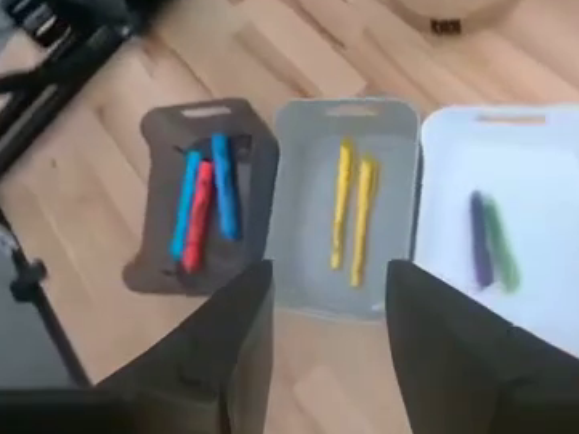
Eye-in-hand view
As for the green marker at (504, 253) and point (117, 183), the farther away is point (117, 183).
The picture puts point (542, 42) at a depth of 49.3cm.
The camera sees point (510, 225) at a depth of 46.8cm.
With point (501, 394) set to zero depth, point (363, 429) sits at 42.5cm.
